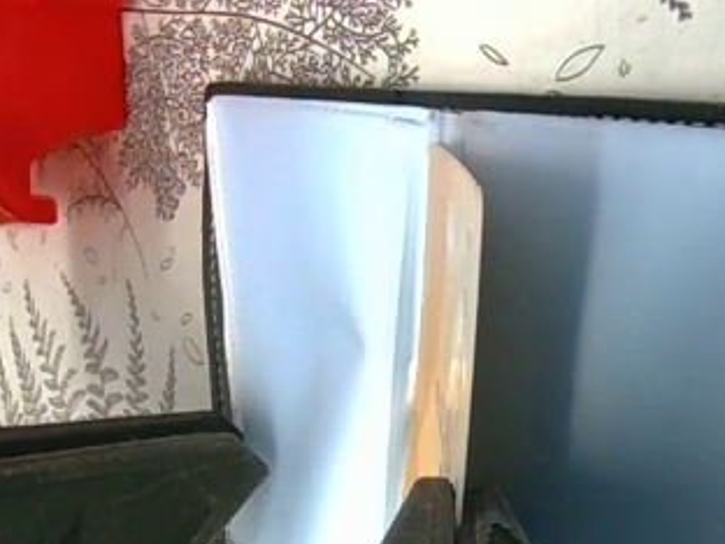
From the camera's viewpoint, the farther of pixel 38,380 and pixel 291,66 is pixel 38,380.
